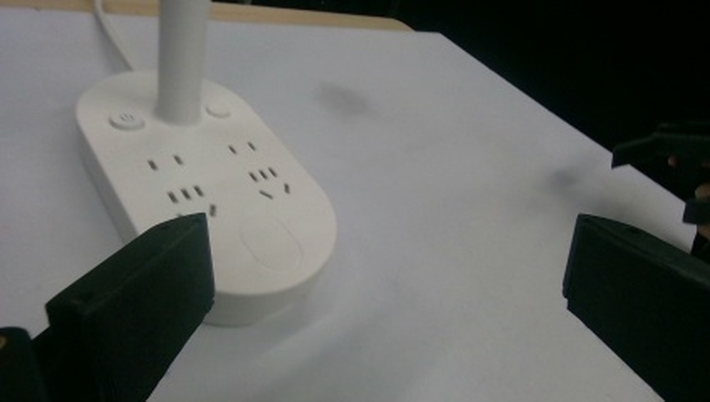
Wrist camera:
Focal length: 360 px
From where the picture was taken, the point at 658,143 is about 0.340 m away.
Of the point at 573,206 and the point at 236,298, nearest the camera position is the point at 236,298.
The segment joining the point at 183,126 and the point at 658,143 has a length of 0.407 m.
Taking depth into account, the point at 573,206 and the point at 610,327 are 0.363 m apart.
